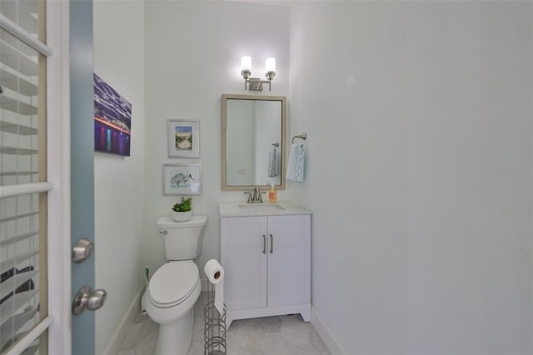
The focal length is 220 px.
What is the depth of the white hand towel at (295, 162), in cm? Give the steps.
Opposite edges: (298, 143), (294, 181)
Real span ≈ 32.7 cm
Apparent span = √((298 - 294)² + (181 - 143)²) = 38 px
Distance from the camera = focal length · real span / apparent span = 220 · 32.7 / 38 = 189.3 cm
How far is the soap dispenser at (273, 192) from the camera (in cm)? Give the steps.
Opposite edges: (272, 183), (272, 203)
Real span ≈ 19.2 cm
Apparent span = 203 - 183 = 20 px
Distance from the camera = focal length · real span / apparent span = 220 · 19.2 / 20 = 211.2 cm
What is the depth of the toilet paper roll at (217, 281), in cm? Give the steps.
Opposite edges: (208, 260), (223, 313)
Real span ≈ 34.3 cm
Apparent span = √((223 - 208)² + (313 - 260)²) = 55 px
Distance from the camera = focal length · real span / apparent span = 220 · 34.3 / 55 = 137.2 cm
